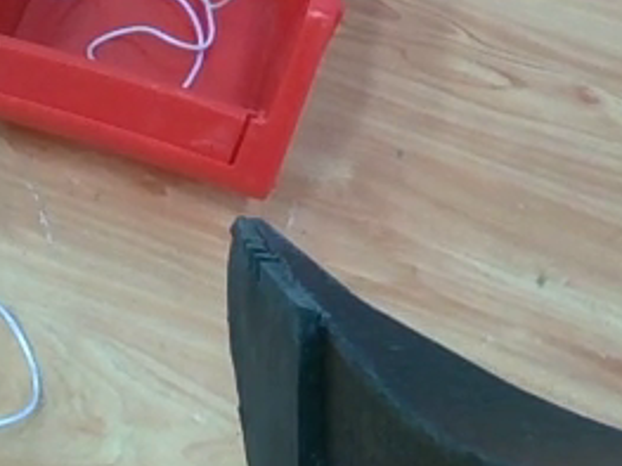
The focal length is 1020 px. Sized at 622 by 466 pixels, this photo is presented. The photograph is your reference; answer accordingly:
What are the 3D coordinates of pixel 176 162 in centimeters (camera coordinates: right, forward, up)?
(-4.6, 34.5, 2.4)

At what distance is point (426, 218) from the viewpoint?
39.4 centimetres

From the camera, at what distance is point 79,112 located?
0.336 metres

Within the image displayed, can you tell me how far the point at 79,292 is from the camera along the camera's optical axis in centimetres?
34.6

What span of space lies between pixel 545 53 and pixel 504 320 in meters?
0.123

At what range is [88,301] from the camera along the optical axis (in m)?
0.345

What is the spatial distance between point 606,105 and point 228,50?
154 millimetres

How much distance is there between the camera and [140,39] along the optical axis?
391 millimetres

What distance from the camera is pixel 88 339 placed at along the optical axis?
1.115 ft

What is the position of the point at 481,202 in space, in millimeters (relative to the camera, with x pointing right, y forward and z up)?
(61, 402, 13)

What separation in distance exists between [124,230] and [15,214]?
0.129 feet

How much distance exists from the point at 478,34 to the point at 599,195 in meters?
0.080

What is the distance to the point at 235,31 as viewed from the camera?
15.90 inches

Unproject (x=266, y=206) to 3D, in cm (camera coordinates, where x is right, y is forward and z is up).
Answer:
(-1.7, 37.9, 1.0)

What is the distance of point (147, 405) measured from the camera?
0.336 m

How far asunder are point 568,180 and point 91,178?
182mm

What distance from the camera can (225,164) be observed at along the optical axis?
0.344 m

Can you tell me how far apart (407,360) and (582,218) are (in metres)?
0.326
